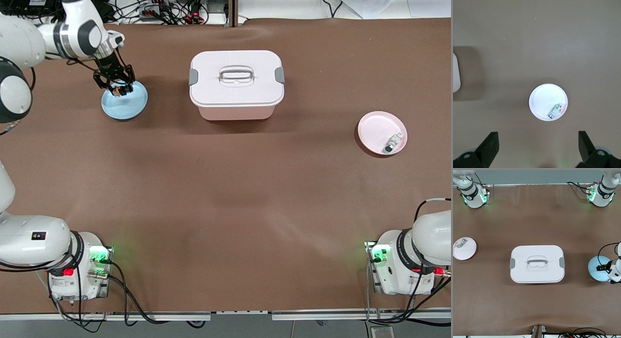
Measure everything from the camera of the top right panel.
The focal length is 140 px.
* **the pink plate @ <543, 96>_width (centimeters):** 18.1
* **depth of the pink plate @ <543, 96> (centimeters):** 65.2
